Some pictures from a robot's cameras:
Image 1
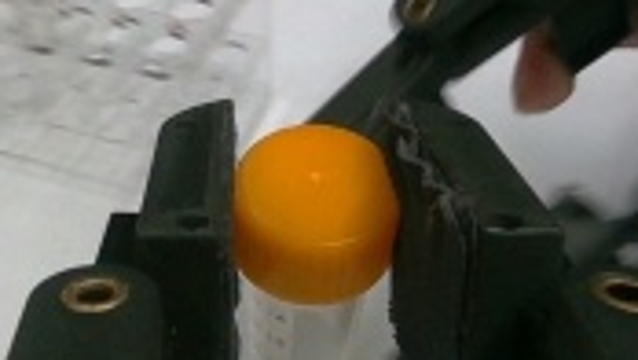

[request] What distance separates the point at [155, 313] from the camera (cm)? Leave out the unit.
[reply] 6.8
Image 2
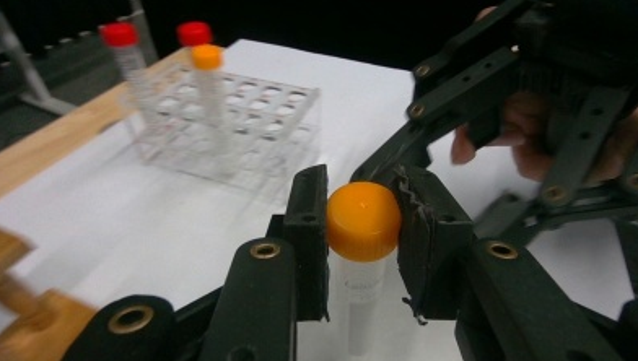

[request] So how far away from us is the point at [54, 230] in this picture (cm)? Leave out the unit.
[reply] 28.7
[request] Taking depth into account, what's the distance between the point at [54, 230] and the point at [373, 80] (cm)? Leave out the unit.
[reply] 38.6
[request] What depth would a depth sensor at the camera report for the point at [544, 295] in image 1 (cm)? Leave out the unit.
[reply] 7.8
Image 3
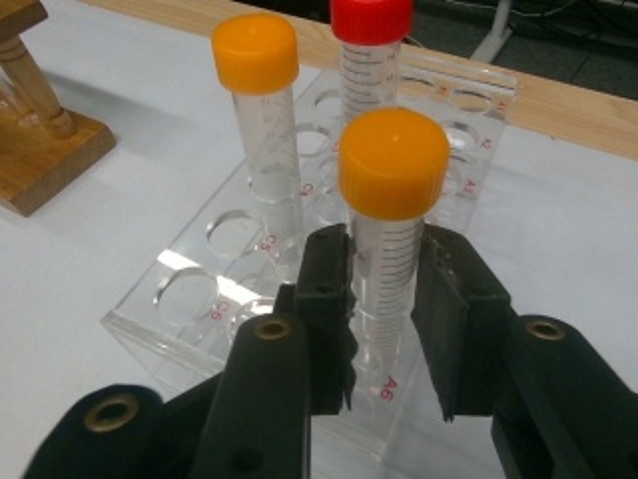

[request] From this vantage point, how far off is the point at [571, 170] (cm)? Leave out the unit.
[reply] 24.2
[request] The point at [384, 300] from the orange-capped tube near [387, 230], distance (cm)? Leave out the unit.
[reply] 2.0
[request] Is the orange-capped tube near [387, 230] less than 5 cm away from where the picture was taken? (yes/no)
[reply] No
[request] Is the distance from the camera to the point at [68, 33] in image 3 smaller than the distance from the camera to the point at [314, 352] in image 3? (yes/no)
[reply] No
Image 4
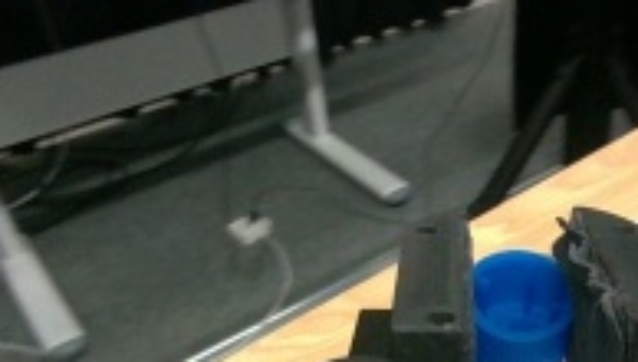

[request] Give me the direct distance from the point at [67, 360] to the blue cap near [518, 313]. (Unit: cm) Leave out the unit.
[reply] 136.9
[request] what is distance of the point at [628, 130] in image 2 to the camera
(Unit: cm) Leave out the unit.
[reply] 13.0
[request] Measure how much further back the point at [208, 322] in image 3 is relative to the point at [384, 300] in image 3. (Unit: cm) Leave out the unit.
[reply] 2.7
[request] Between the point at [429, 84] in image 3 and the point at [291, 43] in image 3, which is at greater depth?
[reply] point at [429, 84] in image 3
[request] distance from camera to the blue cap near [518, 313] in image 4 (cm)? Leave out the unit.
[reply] 9.1
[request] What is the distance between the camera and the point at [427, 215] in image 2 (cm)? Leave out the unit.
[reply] 7.5
